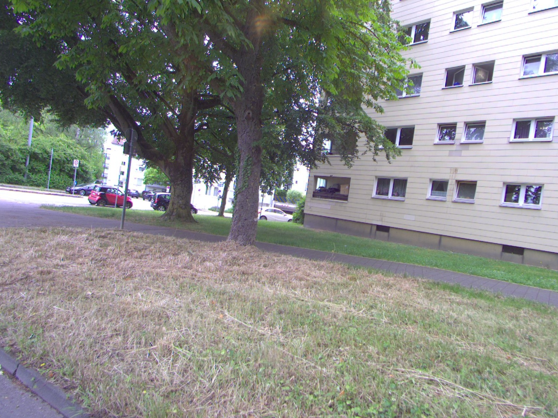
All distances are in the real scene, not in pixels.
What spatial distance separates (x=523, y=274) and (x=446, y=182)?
24.0 feet

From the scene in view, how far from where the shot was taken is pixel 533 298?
663cm

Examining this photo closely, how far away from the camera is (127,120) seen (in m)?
15.4

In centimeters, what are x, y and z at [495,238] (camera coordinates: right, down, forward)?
(930, 122, 1424)

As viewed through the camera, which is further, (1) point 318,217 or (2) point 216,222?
(1) point 318,217

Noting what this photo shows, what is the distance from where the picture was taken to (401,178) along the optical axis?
17798 mm

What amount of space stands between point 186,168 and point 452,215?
12.3 metres

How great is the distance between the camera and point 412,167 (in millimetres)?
17239

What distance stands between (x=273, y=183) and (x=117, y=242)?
13.2 m

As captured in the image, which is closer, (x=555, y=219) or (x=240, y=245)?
(x=240, y=245)

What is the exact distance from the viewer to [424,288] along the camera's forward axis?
20.8ft

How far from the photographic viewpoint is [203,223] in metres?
16.7

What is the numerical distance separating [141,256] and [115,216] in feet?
34.0

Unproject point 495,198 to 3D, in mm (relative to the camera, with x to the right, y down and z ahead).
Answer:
(9359, -464, 14392)

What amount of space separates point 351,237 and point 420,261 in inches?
291

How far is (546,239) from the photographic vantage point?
1295cm

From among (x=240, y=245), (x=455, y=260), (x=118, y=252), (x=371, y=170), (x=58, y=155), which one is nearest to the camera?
(x=118, y=252)

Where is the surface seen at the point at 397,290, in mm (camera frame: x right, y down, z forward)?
(2002, 1319, 5653)

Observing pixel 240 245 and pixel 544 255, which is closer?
pixel 240 245

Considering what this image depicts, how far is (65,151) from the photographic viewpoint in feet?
135

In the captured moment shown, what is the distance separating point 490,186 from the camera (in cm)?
1456

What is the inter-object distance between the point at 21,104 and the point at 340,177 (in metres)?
15.3

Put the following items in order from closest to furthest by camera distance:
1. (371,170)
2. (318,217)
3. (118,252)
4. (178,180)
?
(118,252)
(178,180)
(371,170)
(318,217)
